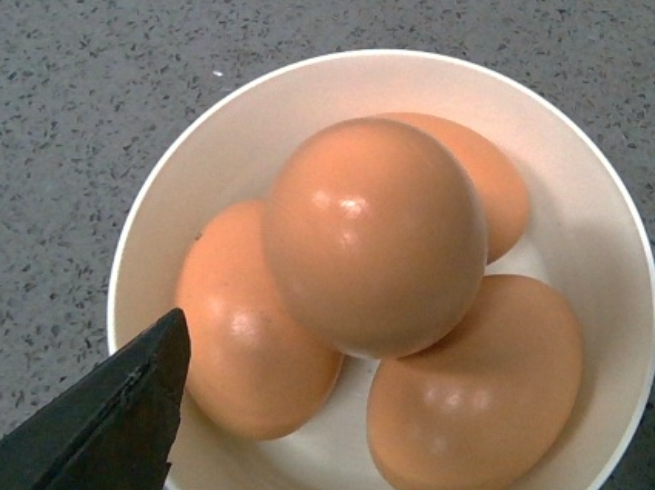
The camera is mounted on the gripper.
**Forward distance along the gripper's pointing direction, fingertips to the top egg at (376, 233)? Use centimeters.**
About 0.7 centimeters along the axis.

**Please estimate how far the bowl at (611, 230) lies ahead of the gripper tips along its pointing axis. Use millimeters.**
The bowl at (611, 230) is 41 millimeters ahead.

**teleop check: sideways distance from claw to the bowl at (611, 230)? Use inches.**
Roughly 1.8 inches to the right for the bowl at (611, 230).

